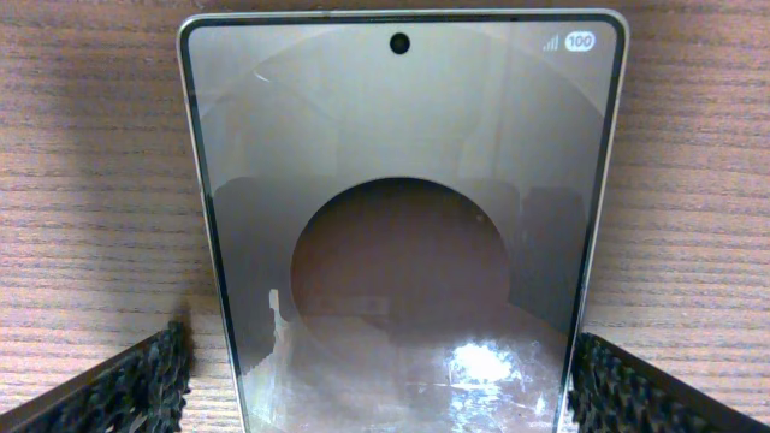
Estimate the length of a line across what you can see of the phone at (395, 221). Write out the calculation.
Physical span ~ 7.7 cm
Edges: (206, 221), (597, 221)
Span in the image = 597 - 206 = 391 px
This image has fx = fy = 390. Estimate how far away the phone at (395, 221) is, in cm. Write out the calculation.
Depth = focal length * physical span / span in the image = 390 * 7.7 / 391 = 7.7 cm
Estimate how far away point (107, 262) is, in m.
0.090
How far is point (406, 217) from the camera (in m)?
0.077
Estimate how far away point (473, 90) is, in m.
0.070
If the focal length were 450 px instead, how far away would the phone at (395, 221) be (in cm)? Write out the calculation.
Depth = focal length * physical span / span in the image = 450 * 7.7 / 391 = 8.9 cm
